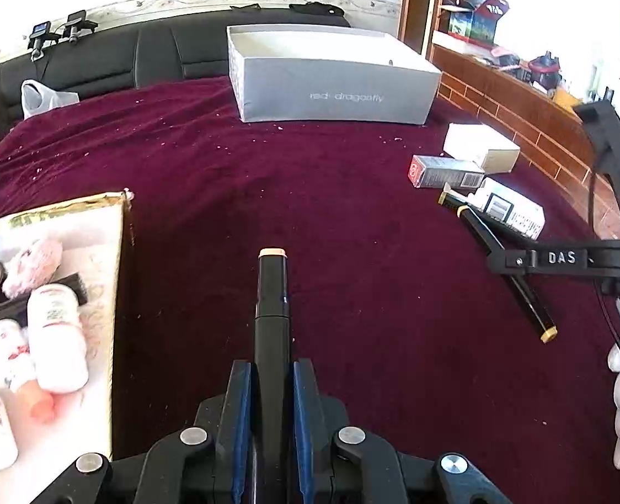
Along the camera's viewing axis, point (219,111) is 0.44 meters out.
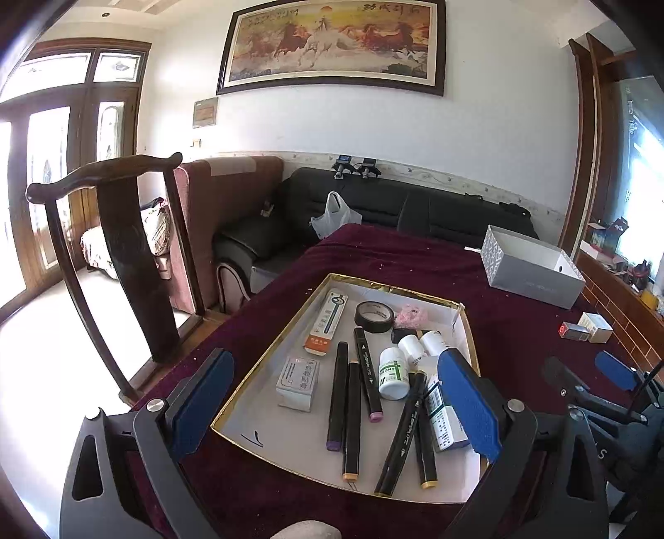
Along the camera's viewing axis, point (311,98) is 1.54 meters out.
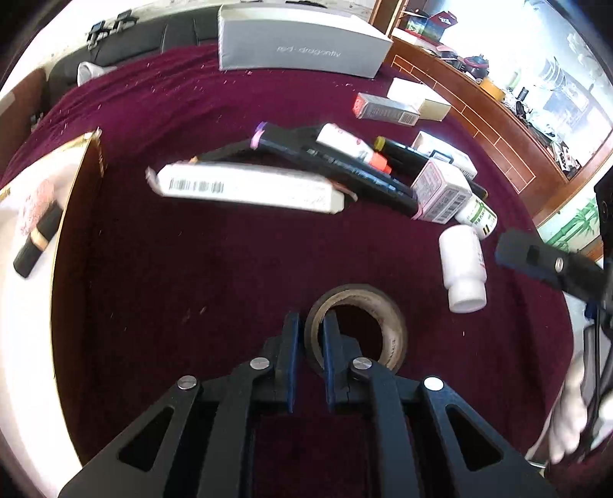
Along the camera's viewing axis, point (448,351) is 0.14 meters out.
